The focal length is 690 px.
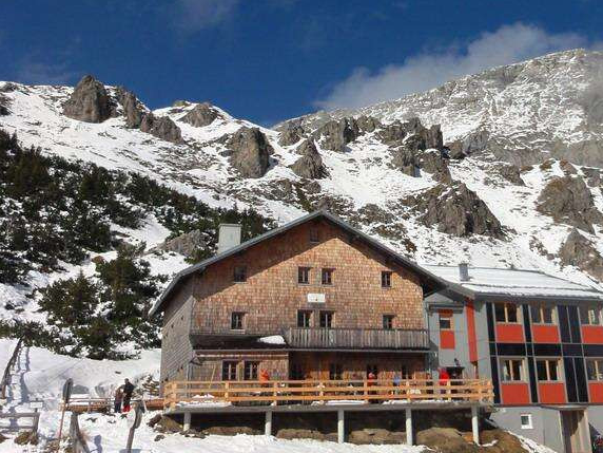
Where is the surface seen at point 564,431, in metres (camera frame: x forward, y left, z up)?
(33.60, -13.36, -10.44)

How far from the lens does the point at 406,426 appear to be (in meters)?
27.7

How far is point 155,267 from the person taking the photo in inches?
2373

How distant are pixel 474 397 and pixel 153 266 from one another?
38.0 m

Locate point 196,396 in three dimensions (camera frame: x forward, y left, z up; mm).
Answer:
(26330, 3853, -6348)

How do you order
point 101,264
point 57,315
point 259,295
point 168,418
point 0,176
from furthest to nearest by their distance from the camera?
point 0,176 > point 101,264 > point 57,315 > point 259,295 > point 168,418

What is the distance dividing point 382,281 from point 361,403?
279 inches

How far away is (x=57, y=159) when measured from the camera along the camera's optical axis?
84.3 meters

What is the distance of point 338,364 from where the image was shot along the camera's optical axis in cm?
3054

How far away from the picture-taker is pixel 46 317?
4873cm

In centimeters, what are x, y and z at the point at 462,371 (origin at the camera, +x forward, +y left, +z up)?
(3305, -788, -710)

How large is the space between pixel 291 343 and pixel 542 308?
13.7 m

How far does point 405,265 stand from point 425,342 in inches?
154

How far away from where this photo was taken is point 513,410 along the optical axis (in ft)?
105

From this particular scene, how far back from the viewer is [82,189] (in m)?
75.6

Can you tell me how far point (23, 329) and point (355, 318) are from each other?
76.6 ft

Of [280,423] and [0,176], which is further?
[0,176]

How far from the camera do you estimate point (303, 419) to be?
27.1m

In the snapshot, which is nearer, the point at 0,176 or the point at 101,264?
the point at 101,264

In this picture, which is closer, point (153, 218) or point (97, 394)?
point (97, 394)

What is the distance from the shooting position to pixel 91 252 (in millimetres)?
62699

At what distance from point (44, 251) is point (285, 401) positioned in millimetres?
38356

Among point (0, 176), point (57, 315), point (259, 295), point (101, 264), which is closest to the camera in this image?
point (259, 295)
